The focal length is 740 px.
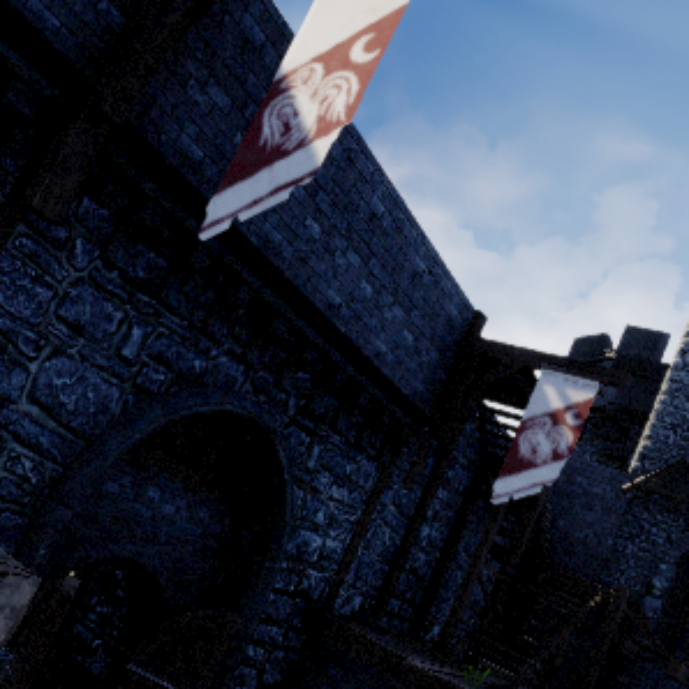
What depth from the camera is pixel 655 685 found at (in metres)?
20.4

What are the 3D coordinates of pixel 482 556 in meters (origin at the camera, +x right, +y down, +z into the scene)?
(2.89, 4.59, 15.88)

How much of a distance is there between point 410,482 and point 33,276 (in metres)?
9.25

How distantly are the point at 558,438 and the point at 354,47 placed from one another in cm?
922

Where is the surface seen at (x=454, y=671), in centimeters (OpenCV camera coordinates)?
(217, 662, 1469)

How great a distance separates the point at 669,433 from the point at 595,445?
6.34m

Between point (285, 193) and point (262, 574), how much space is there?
27.0 ft

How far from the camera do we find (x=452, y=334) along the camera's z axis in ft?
50.5

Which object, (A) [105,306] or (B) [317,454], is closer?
(A) [105,306]

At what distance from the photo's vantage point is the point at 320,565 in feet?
46.7

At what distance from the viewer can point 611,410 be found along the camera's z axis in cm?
2869

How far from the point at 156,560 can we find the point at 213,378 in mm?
3321

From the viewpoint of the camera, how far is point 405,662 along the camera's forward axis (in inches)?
501

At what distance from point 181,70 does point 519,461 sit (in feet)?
30.1

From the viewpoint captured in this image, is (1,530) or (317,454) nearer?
(1,530)

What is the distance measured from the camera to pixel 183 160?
8756 mm

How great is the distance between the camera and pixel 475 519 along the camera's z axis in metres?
20.1

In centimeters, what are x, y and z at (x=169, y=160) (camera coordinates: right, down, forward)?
(-203, -207, 850)

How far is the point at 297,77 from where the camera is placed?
22.5 ft

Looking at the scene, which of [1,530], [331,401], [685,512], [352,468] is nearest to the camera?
[1,530]

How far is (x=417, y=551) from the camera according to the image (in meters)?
17.6

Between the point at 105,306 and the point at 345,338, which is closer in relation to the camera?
the point at 105,306

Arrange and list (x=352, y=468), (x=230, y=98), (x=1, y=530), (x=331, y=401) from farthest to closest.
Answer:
(x=352, y=468) > (x=331, y=401) > (x=230, y=98) > (x=1, y=530)
